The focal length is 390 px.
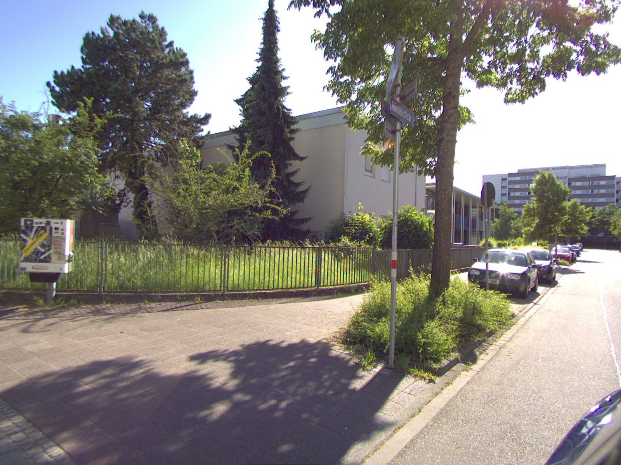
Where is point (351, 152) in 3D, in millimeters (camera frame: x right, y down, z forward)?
(2129, -4096, 20633)

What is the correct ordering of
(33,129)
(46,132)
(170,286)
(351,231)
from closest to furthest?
(170,286), (33,129), (46,132), (351,231)

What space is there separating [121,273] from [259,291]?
320 centimetres

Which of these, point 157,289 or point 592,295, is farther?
point 592,295

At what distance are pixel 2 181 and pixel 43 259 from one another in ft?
17.8

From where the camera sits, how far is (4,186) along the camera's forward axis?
33.6 feet

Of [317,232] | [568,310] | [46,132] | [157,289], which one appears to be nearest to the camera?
[157,289]

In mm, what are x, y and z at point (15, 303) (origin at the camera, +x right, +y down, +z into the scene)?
(-5894, 1366, 7336)

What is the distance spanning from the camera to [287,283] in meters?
9.78

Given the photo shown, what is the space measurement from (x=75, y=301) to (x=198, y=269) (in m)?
2.74

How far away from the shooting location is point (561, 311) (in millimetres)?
9889

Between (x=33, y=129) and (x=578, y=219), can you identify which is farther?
(x=578, y=219)

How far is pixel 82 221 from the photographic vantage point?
27903mm

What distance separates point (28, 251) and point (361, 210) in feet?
45.4

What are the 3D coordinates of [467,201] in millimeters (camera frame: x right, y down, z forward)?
(21888, -4186, 55501)

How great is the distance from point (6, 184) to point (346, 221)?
13.5 meters

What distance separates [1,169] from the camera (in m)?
11.0

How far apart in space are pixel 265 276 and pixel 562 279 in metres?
16.5

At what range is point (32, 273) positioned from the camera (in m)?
7.23

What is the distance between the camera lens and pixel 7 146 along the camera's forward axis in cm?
1058

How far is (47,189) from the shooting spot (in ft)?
42.1

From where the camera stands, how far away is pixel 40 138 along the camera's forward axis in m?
12.7

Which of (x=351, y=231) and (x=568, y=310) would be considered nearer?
(x=568, y=310)
